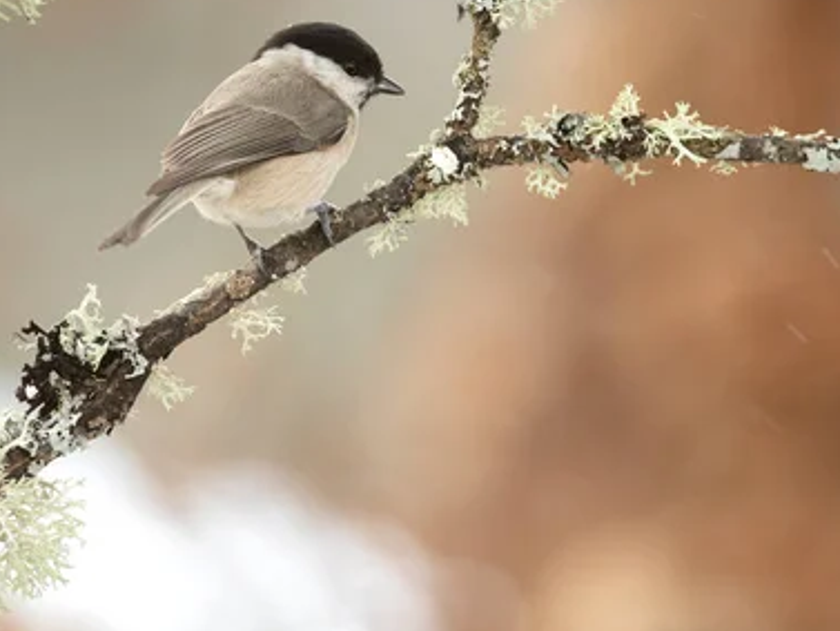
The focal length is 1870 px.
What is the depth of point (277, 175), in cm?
61.7
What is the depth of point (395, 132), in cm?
86.6
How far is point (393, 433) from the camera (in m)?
0.874
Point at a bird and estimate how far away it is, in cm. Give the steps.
Position in the image: (268, 137)
Endpoints: (99, 248), (370, 45)
Size in the image = √((370 − 99)² + (248 − 45)²) = 339 px
Actual size ≈ 11.4 cm
Distance from the camera = focal length × actual size ÷ size in the image = 1870 × 11.4 ÷ 339 = 62.9 cm
